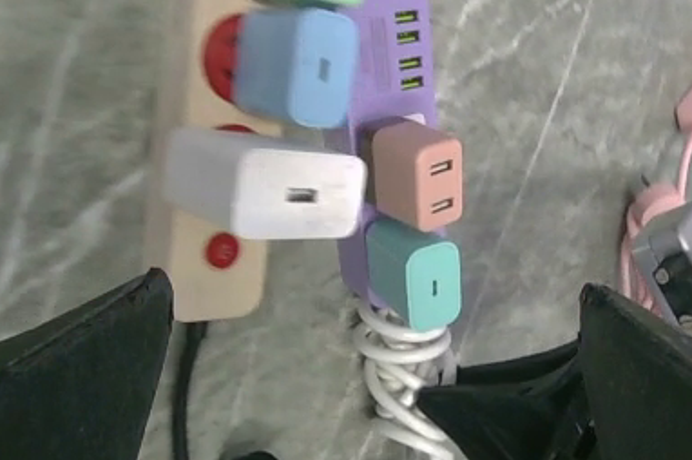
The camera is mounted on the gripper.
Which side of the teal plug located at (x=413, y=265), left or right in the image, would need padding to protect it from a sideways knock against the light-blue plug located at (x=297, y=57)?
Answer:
left
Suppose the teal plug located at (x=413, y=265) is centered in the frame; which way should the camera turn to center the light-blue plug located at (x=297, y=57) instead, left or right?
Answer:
left
